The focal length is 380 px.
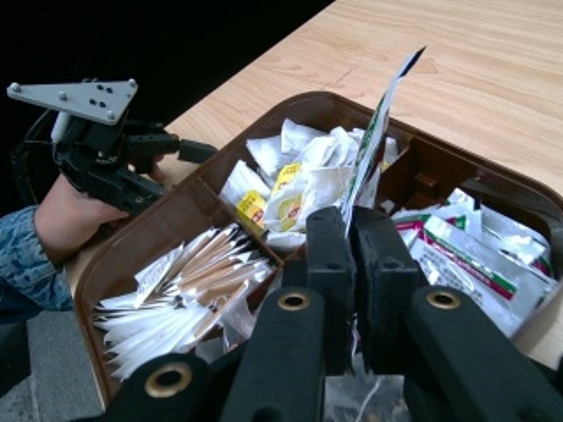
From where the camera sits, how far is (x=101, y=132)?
0.327m

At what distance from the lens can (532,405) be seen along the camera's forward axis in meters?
0.044

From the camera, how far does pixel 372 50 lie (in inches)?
17.38

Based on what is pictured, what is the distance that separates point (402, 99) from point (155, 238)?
0.265m

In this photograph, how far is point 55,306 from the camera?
0.411 m

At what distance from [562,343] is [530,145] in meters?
0.155

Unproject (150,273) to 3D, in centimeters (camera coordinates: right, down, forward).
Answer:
(-10.2, 4.9, 31.1)

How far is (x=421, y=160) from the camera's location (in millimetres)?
267

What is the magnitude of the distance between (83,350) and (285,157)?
117.6 cm

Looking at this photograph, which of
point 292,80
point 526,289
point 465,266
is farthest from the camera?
point 292,80

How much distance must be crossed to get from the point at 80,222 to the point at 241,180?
16.8 cm

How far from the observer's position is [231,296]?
0.804 feet

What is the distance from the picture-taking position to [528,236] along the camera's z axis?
0.681 feet

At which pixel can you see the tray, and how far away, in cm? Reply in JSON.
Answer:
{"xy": [549, 206], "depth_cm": 19.0}

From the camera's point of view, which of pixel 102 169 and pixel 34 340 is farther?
pixel 34 340

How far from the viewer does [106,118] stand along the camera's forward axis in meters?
0.313

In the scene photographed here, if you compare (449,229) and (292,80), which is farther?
(292,80)

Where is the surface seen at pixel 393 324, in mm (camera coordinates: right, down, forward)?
(22, 23, 75)
